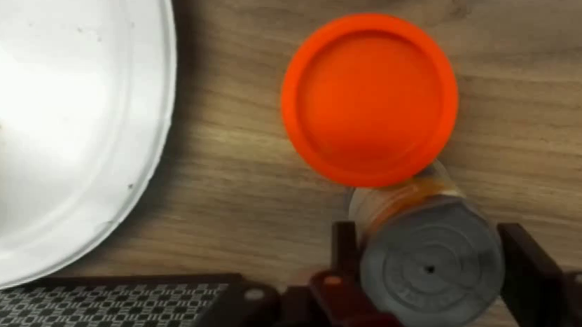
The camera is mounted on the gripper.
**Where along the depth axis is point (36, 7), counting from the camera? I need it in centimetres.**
roughly 20 cm

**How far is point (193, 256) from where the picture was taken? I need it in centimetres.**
roughly 23 cm

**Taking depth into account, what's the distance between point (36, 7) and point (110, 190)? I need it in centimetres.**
roughly 7 cm

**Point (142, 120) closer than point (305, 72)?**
no

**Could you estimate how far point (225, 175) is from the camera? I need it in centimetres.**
roughly 22 cm

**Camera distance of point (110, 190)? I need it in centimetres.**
roughly 20 cm

